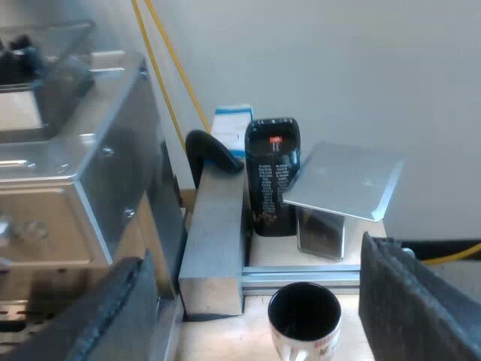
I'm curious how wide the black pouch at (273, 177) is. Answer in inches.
2.9 inches.
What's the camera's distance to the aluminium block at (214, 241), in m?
0.645 meters.
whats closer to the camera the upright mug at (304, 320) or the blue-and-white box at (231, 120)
The upright mug.
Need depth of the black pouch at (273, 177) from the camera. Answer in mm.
679 millimeters.
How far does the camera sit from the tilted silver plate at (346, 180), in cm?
64.9 centimeters.
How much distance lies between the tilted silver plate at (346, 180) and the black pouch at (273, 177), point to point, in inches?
4.2 inches.
